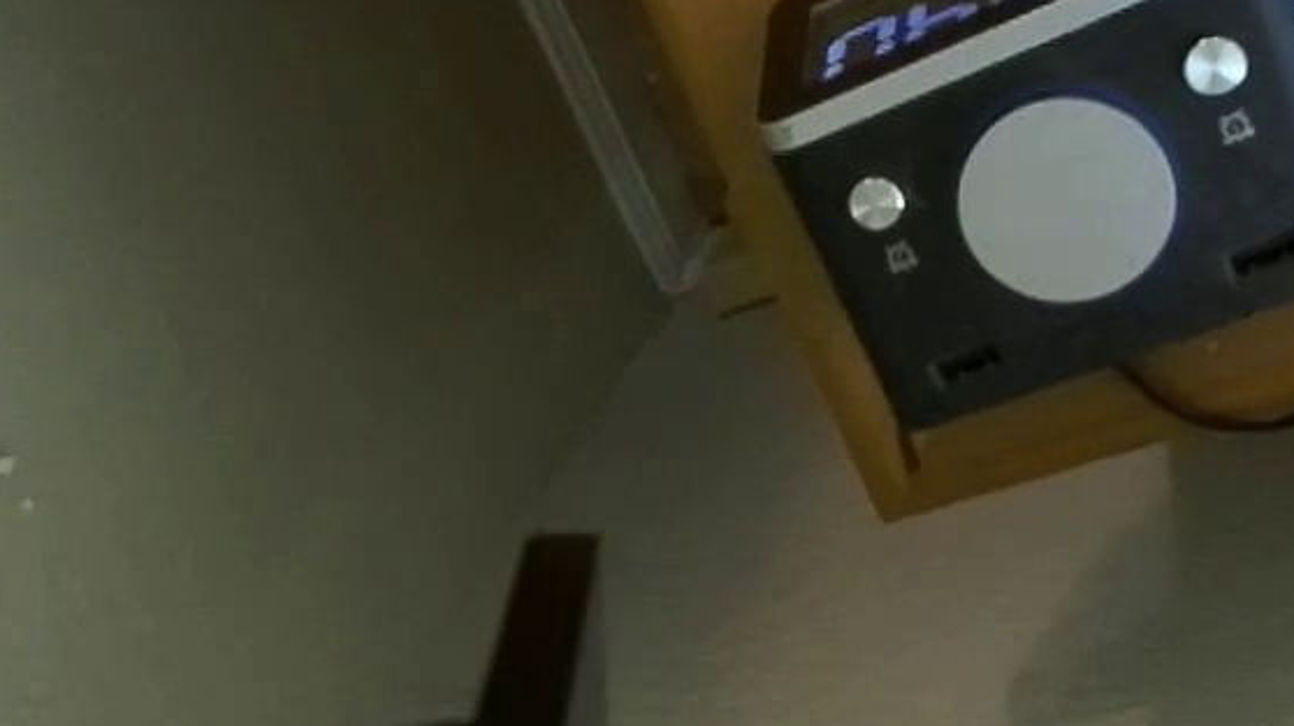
### Measure the straight-line distance from the large round silver button at (x=1067, y=202) to the black alarm clock at (x=1086, y=68). In millimetres, please. Format: JSON
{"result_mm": 24}

### please estimate depth for the large round silver button
In millimetres, please. Format: JSON
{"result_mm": 308}

### Can the hand, opened 71 millimetres, get around the large round silver button? Format: JSON
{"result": true}

